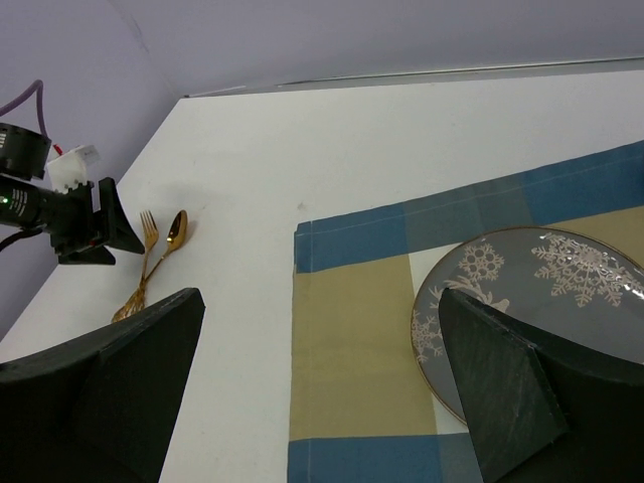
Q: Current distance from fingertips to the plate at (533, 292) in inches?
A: 12.2 inches
